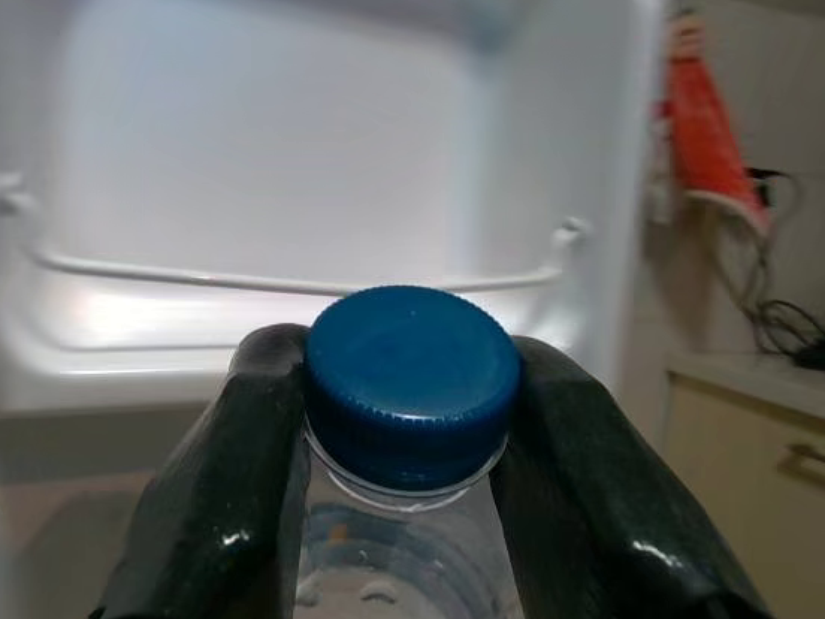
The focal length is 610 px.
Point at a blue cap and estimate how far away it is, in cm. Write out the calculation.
Position in the image: (411, 367)
Opposite edges: (307, 388), (516, 388)
Size in the image = 516 - 307 = 209 px
Actual size ≈ 2.6 cm
Distance = focal length × actual size / size in the image = 610 × 2.6 / 209 = 7.6 cm
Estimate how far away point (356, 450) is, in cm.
7.5
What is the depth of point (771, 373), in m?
0.884
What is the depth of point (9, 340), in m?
0.163
